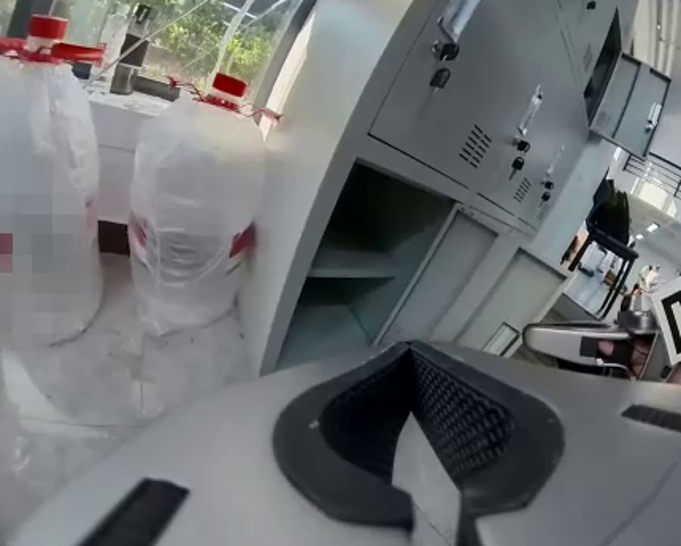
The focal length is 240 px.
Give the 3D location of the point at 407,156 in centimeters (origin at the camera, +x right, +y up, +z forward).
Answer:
(8.7, 16.1, 29.5)

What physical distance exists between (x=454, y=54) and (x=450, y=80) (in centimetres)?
5.4

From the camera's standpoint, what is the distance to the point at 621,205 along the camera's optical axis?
0.800 metres

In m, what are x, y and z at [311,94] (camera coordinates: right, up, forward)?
(-0.062, 0.291, 0.339)

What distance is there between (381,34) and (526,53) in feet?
0.963

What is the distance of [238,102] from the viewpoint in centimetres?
38.2

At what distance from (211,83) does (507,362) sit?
543mm

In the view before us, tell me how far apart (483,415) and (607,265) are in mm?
6110

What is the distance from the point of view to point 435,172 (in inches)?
13.11

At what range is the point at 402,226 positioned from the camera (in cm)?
54.7

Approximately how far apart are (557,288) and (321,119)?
0.476 m

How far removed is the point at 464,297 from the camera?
0.430 meters

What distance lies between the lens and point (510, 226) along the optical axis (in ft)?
1.868

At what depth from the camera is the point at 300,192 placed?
1.073ft

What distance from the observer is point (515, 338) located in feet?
1.268

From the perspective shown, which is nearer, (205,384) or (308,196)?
(308,196)

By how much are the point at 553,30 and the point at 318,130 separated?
1.685 ft

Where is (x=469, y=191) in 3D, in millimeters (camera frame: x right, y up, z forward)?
(243, 154, 395)

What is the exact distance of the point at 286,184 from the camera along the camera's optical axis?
37.9cm

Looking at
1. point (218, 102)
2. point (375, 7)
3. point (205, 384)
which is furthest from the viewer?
point (205, 384)

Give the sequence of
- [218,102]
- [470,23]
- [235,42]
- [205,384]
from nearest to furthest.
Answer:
[470,23]
[218,102]
[205,384]
[235,42]

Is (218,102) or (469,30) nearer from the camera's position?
(469,30)

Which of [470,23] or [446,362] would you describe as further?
[470,23]
